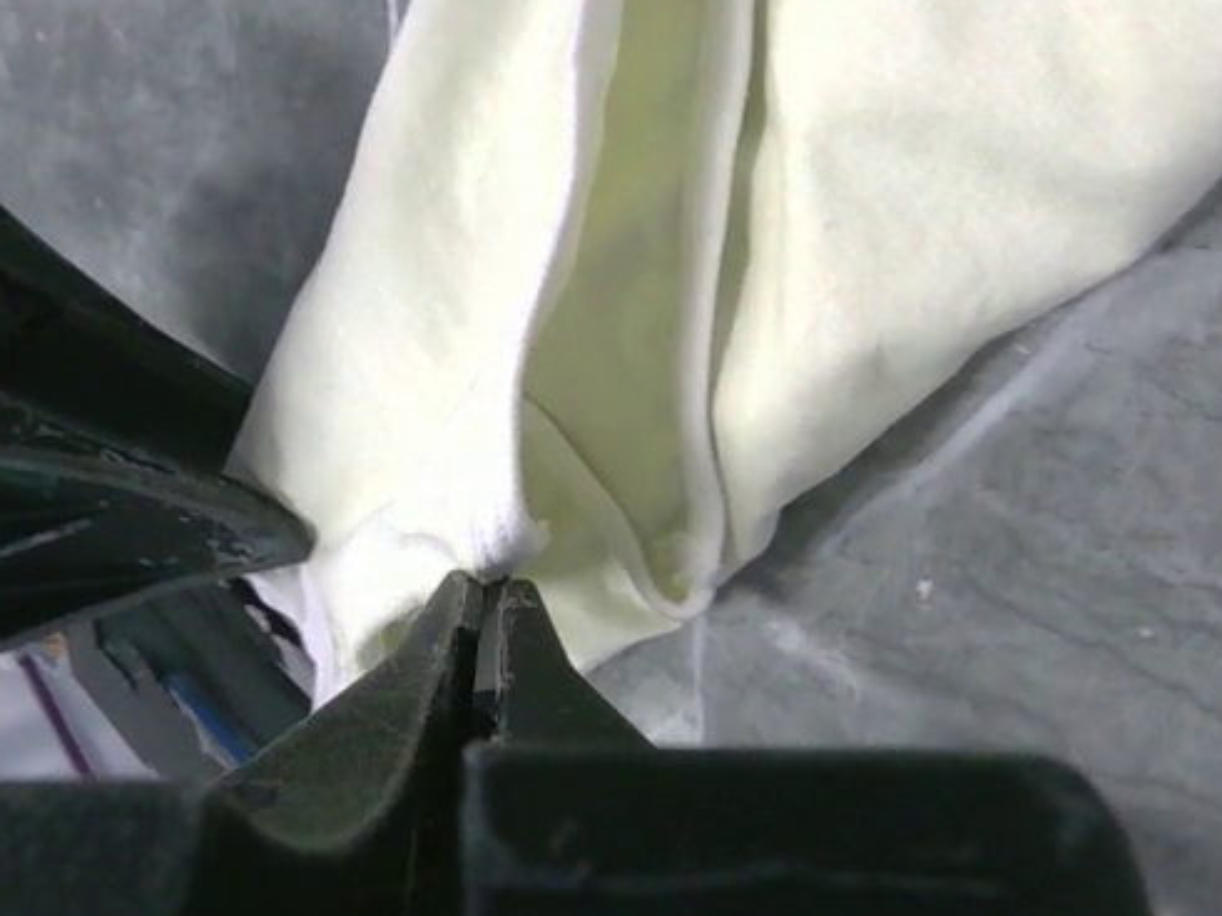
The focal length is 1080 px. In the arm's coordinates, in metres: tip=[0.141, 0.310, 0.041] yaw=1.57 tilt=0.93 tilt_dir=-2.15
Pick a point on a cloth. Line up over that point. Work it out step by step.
Cloth: pixel (800, 115)
Where the gripper would land: (568, 568)
Error right in the picture ≈ 0.029 m
Error up in the picture ≈ 0.065 m
Picture right, in the arm's axes = (cos(yaw), sin(yaw)) = (cos(1.57), sin(1.57)) = (0.001, 1.000)
Picture up, in the arm's axes = (-sin(yaw), cos(yaw)) = (-1.000, 0.001)
Move = error right × picture right + error up × picture up = 0.029 × (0.001, 1.000) + 0.065 × (-1.000, 0.001) = (-0.065, 0.029) m
Goal = tip + move = (0.141, 0.310) + (-0.065, 0.029) = (0.076, 0.339) m
Distance to move = √((-0.065)² + 0.029²) = 0.071 m
Lined up before moving (within 0.02 m)? 0.071 ≥ 0.02, so no
